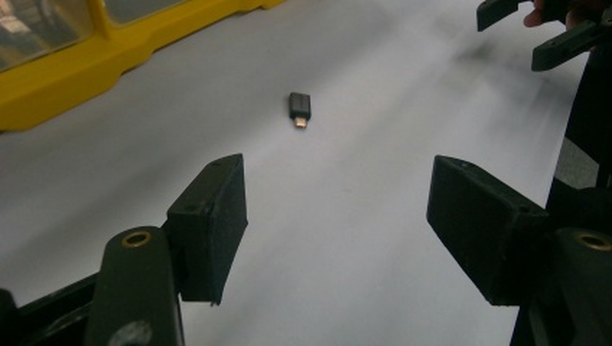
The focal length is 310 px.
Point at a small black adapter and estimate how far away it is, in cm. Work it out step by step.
Position in the image: (299, 107)
Endpoints: (300, 94), (300, 129)
Span in the image = 129 - 94 = 35 px
Physical span ~ 2.5 cm
Distance from the camera = focal length * physical span / span in the image = 310 * 2.5 / 35 = 22.1 cm
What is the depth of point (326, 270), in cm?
17.4
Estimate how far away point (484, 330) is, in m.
0.186
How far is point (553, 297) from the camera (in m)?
0.065
